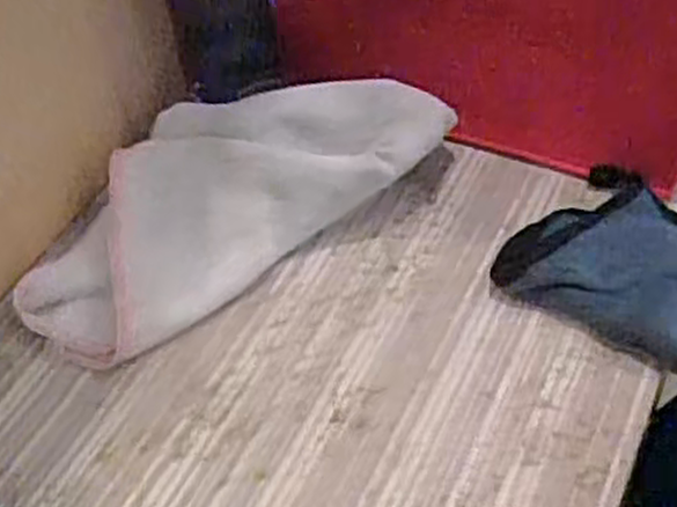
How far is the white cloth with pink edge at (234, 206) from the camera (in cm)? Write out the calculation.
Edges: (31, 331), (384, 78)
Physical size: about 28.1 cm
Apparent size = sqrt((384 - 31)^2 + (331 - 78)^2) = 434 px
Focal length: about 920 px
Depth = focal length * physical size / apparent size = 920 * 28.1 / 434 = 59.6 cm
